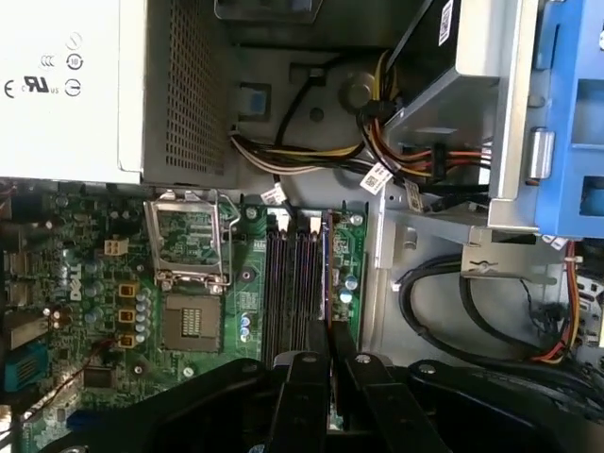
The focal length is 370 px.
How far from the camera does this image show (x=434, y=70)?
0.130 meters

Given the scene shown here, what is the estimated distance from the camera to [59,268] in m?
0.262

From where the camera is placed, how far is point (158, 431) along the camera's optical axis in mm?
80

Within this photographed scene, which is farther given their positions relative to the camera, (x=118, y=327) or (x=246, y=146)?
(x=118, y=327)

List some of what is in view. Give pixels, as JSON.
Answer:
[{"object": "ram", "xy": [327, 282]}]

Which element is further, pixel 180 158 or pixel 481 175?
pixel 481 175

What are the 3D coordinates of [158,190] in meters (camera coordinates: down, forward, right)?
(-0.028, 0.258, -0.100)

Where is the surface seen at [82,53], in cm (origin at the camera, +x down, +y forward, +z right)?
(-5.3, 11.0, -6.6)

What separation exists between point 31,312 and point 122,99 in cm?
23.0

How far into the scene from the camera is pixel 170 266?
0.839ft

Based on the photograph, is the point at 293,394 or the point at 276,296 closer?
the point at 293,394

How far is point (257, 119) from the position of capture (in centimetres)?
26.0

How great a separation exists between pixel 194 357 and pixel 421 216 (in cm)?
19.0

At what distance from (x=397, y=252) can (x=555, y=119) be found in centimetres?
17.4

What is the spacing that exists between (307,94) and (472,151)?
11.6cm

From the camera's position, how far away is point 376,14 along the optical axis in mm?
188

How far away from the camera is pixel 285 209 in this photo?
10.02 inches

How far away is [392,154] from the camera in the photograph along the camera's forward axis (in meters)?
0.223
